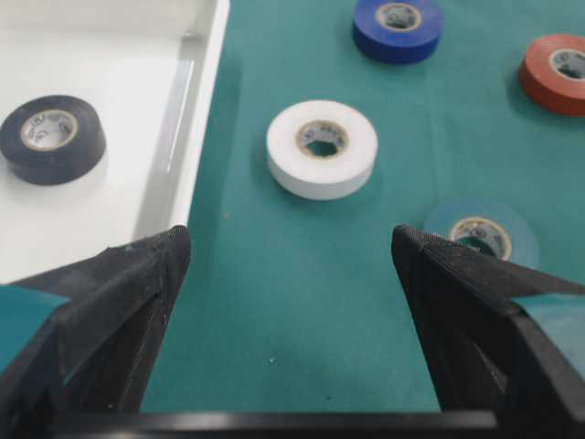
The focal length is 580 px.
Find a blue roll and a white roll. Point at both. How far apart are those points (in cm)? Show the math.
Blue roll: at (395, 32), depth: about 46.8 cm
White roll: at (332, 173), depth: about 38.4 cm
Offset in the image plane: about 13.2 cm
Depth offset = 46.8 - 38.4 = 8.4 cm
Total distance = sqrt(offset in the image plane^2 + depth offset^2) = sqrt(13.2^2 + 8.4^2) = 15.6 cm
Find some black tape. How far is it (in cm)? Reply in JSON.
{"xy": [61, 121], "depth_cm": 40.4}
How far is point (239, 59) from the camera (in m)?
0.47
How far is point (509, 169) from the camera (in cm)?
41.3
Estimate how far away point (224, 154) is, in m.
0.41
